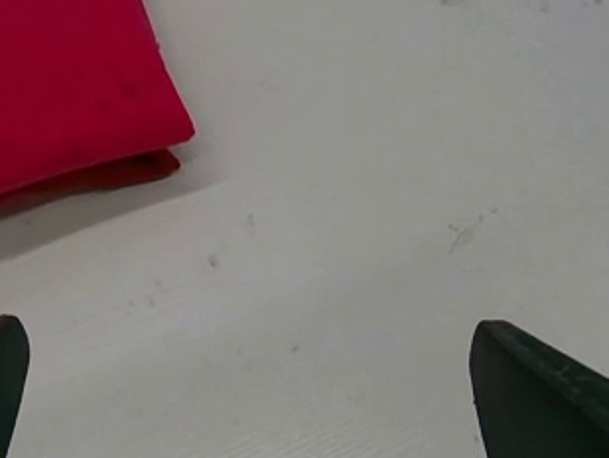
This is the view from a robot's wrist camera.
Between the point at (578, 93) and the point at (178, 111), what's the distance?
(A) 11.3 cm
(B) 5.5 cm
(C) 23.4 cm
(C)
Between the point at (69, 137) and the point at (243, 366), what's the distance?
(A) 1.8 cm
(B) 13.4 cm
(C) 6.9 cm
(D) 3.5 cm
(B)
Between the point at (241, 287) and the point at (95, 170), what's the distance?
(A) 32.8 cm
(B) 5.6 cm
(C) 10.1 cm
(D) 18.2 cm
(C)
Which one is closer to the lens, the point at (578, 93) or the point at (341, 352), in this image?
(A) the point at (578, 93)
(B) the point at (341, 352)
(B)
Let me know the depth of the point at (95, 170).
(A) 64.4 cm
(B) 163.0 cm
(C) 102.4 cm
(D) 40.5 cm
(D)
How far back from the lens is the point at (69, 137)?
(A) 35.5 cm
(B) 15.3 cm
(C) 23.3 cm
(A)
Depth of the point at (178, 111) from the viewer?
(A) 26.3 cm
(B) 37.4 cm
(B)
At what distance from the camera does the point at (241, 287) appear?
(A) 22.1 cm
(B) 38.4 cm
(B)
